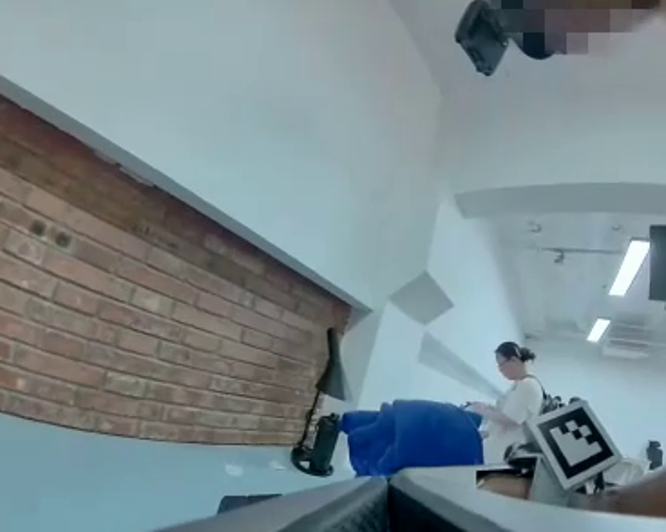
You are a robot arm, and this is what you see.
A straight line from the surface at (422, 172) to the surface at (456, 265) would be 0.56 meters long.
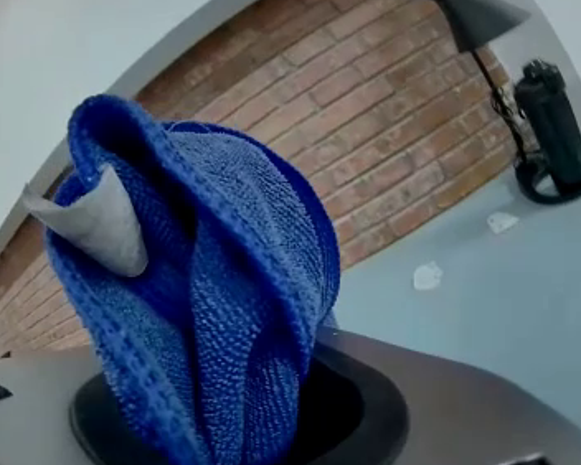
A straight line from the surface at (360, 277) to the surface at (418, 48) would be 0.54 meters long.
